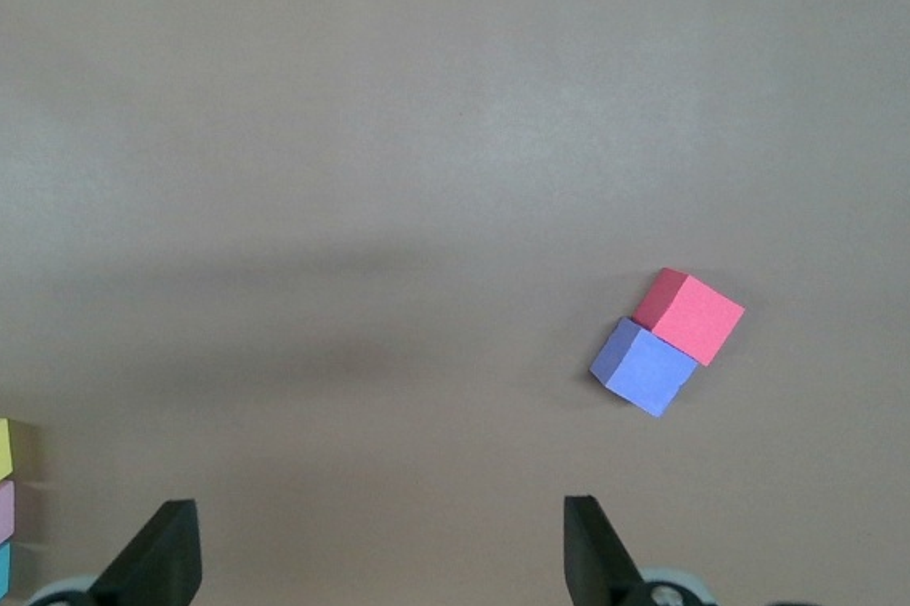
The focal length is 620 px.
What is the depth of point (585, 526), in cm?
13.5
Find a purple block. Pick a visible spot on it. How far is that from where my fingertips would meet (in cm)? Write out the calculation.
Where the fingertips would meet: pixel (382, 507), depth ≈ 16.4 cm
Purple block: pixel (644, 366), depth ≈ 54.0 cm
Ahead = object depth − fingertip depth = 54.0 − 16.4 = 37.6 cm
Right of the fingertips ≈ 20.4 cm
Down from the fingertips ≈ 1.4 cm
Distance = √(ahead² + right² + down²) = √(37.6² + 20.4² + 1.4²) = 42.8 cm
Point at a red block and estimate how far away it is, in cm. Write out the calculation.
Pixel: (696, 315)
Opposite edges: (647, 289), (726, 338)
Size in pixels = √((726 − 647)² + (338 − 289)²) = 93 px
Real size ≈ 8.1 cm
Depth = focal length × real size / size in pixels = 620 × 8.1 / 93 = 54.0 cm
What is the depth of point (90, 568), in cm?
66.0
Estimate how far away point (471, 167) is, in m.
0.581
